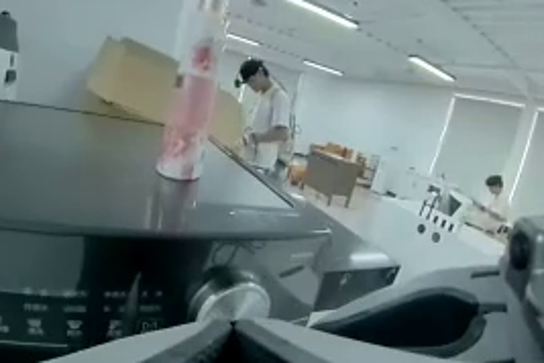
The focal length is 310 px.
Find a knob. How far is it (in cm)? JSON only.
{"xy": [227, 294], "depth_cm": 21.6}
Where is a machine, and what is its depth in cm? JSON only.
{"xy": [1, 215], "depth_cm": 16.5}
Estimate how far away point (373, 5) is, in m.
3.36
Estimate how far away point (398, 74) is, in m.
5.33
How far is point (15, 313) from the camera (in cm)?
17.2
